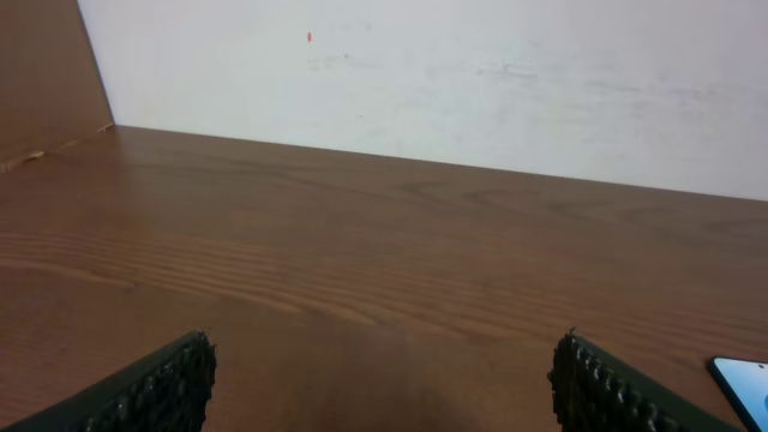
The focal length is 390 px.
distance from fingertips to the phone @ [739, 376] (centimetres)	34
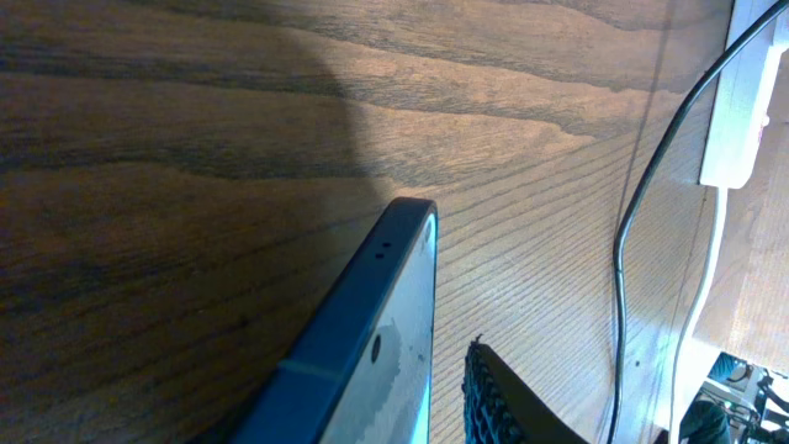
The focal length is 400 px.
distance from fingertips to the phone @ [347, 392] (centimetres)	4
